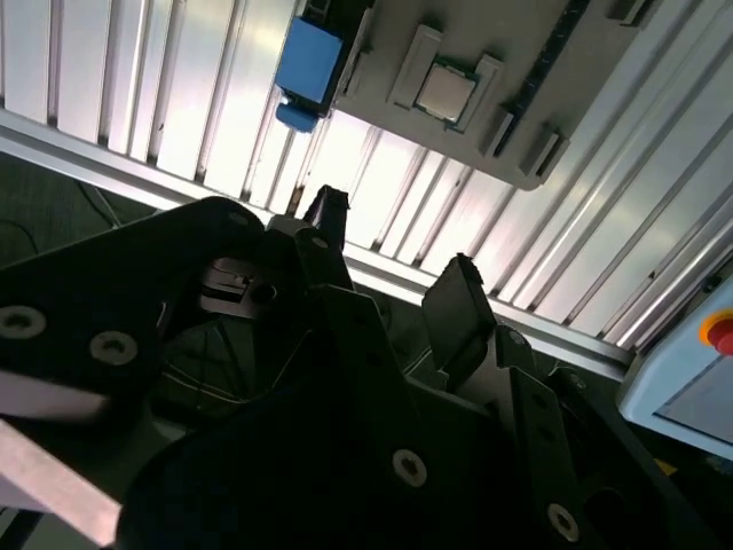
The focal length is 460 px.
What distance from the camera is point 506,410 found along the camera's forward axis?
0.090m

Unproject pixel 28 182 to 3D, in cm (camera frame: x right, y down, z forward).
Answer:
(-96.7, -26.0, 129.1)

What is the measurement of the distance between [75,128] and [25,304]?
369 mm

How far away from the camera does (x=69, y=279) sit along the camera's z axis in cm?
7.1

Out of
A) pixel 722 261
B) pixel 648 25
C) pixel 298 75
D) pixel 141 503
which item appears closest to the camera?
pixel 141 503

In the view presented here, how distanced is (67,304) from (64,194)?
1.506 metres

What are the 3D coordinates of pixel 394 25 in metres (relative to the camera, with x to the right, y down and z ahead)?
(0.020, -0.166, 0.304)

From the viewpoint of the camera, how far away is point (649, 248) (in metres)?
0.392

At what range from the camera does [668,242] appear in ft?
1.272

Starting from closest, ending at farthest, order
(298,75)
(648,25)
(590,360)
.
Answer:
1. (298,75)
2. (648,25)
3. (590,360)

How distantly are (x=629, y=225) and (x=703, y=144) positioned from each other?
7.8 cm

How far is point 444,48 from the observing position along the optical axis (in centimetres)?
31.0

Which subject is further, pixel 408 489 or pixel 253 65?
pixel 253 65

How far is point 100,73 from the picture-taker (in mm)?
339

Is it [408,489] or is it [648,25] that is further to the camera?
[648,25]

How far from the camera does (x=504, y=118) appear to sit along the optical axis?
1.029 feet

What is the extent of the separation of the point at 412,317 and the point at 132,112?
119.8 centimetres

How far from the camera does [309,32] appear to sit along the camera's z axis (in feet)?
0.572

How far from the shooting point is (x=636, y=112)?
1.100ft

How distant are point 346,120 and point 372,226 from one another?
9.1 cm

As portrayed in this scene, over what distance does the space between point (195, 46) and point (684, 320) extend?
0.455 meters

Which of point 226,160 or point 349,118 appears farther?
point 226,160

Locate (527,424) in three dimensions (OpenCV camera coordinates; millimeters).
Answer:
(30, 28, 83)
